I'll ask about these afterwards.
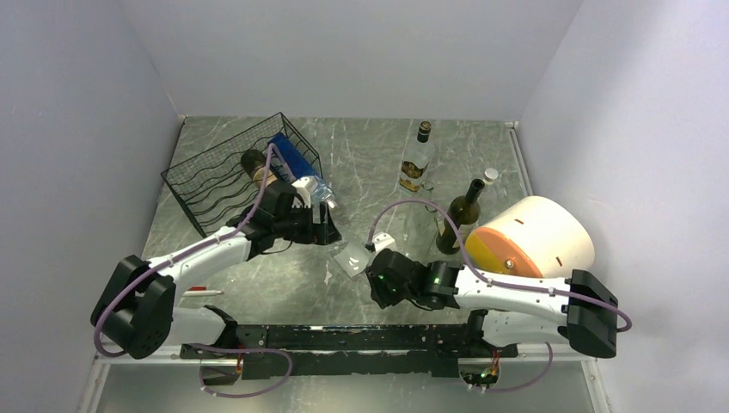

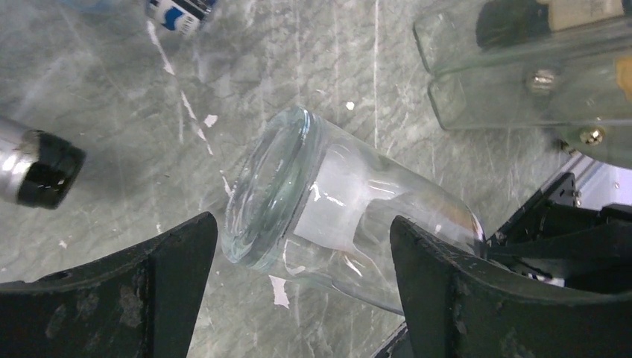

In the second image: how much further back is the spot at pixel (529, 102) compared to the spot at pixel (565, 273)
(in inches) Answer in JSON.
{"estimate_in": 1.5}

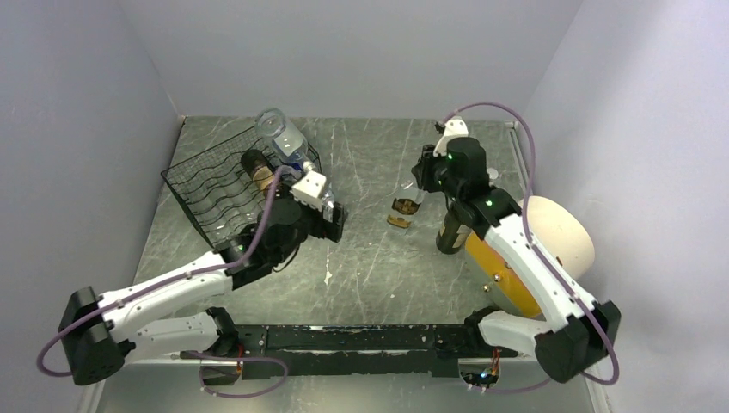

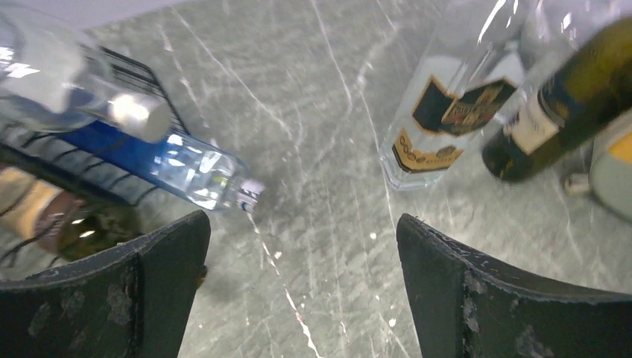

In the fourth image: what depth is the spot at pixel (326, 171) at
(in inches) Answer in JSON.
{"estimate_in": 16.1}

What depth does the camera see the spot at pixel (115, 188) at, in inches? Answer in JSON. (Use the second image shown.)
{"estimate_in": 7.1}

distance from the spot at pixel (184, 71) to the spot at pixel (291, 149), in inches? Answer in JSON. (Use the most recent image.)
{"estimate_in": 8.0}

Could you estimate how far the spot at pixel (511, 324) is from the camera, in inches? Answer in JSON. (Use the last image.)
{"estimate_in": 2.5}

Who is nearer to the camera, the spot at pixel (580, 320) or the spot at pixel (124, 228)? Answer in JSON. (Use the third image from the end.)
{"estimate": "spot at pixel (580, 320)"}

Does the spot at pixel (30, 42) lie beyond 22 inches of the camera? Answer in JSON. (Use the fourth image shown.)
{"estimate": false}

